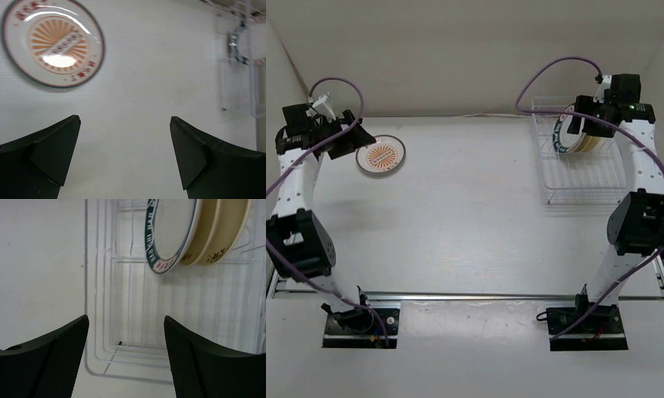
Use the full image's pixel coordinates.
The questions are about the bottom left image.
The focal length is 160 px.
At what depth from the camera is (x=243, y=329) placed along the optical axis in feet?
1.109

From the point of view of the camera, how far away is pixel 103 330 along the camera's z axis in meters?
0.391

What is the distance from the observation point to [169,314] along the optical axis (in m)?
0.361

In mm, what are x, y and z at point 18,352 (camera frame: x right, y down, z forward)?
(-45, 21, 64)

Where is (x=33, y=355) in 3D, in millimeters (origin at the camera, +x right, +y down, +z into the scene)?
(-42, 23, 67)

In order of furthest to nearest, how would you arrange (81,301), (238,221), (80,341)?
1. (81,301)
2. (238,221)
3. (80,341)

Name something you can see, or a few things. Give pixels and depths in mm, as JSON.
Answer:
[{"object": "rack", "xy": [98, 336], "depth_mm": 395}]

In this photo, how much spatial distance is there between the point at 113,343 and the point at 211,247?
0.943 ft

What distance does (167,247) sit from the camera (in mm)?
259

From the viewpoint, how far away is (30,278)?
1.350 ft

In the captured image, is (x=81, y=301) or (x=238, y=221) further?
(x=81, y=301)

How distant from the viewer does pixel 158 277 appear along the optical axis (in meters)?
0.357

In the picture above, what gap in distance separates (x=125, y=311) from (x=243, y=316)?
250 millimetres

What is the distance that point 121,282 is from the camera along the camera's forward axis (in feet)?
1.222

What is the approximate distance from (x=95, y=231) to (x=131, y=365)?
1.058 feet

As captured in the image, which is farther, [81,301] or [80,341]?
[81,301]

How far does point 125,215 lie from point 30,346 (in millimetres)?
350

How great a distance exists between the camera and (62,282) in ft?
1.304
